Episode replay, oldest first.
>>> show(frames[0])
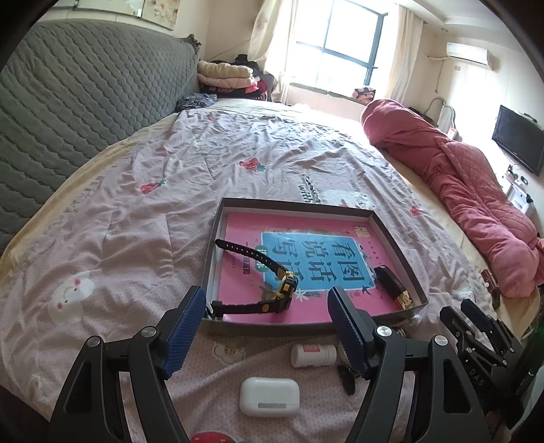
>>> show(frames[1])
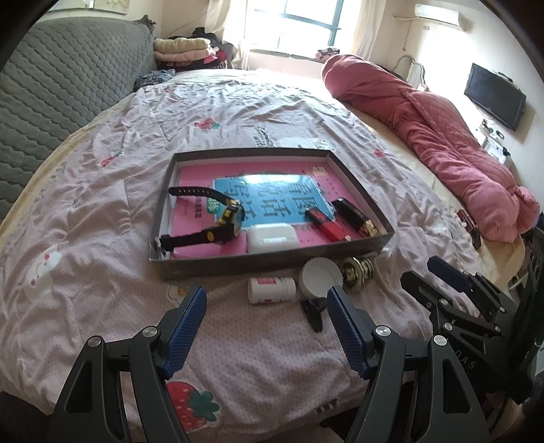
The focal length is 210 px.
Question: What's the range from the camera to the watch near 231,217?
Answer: 0.226 m

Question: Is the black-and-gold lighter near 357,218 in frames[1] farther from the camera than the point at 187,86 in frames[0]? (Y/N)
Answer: N

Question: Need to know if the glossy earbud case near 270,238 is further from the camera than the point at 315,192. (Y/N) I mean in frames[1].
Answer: N

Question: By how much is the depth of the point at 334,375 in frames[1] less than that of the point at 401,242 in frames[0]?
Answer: 0.228 m

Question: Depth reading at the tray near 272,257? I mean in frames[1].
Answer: 0.216 m

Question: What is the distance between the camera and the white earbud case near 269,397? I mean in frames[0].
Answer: 0.157 m

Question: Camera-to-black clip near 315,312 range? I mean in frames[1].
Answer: 0.200 m

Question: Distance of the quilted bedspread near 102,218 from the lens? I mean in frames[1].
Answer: 0.241 m

